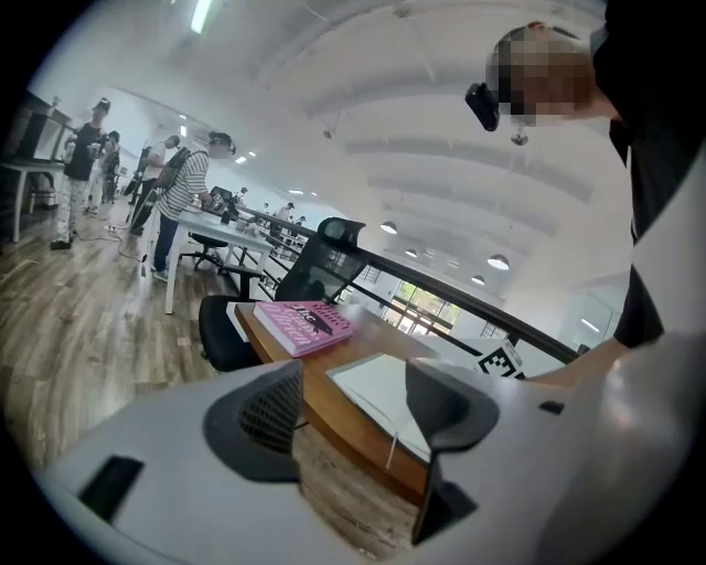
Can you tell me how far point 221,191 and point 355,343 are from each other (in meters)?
2.932

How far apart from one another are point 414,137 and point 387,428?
4107mm

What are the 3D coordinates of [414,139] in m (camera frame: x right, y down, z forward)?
(1.249, -2.889, 2.681)

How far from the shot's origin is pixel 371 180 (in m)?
4.776

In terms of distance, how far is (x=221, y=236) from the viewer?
3.332 ft

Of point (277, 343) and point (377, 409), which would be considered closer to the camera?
point (377, 409)

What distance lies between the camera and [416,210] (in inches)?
198.33

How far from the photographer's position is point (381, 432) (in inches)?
7.63

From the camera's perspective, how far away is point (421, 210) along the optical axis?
490.2cm

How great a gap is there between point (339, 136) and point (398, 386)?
4.967 meters

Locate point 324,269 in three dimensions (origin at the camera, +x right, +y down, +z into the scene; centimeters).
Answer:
(-15.7, -6.0, 91.2)

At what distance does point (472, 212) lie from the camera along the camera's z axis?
144.72 inches

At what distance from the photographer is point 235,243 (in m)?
1.132

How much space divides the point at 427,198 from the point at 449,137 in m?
2.066

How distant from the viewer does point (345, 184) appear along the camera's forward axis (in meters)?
4.776

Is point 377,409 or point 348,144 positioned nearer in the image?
point 377,409

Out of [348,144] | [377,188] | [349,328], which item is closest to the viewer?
[349,328]
